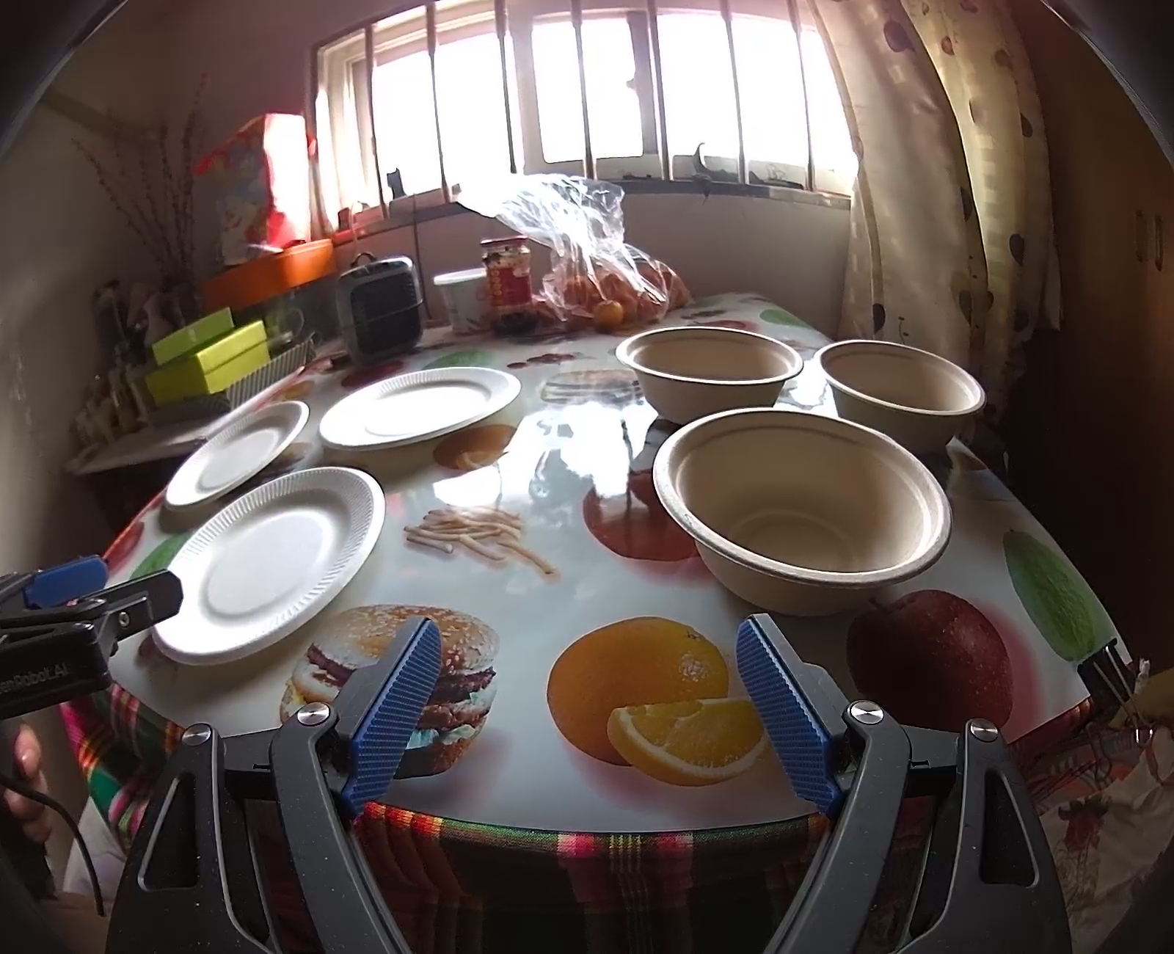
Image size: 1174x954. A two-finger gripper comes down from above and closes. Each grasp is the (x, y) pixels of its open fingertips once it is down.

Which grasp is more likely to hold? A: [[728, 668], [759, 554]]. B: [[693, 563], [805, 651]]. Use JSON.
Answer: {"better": "A", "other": "too_narrow"}

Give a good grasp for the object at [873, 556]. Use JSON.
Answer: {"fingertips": [[616, 496], [773, 519]]}

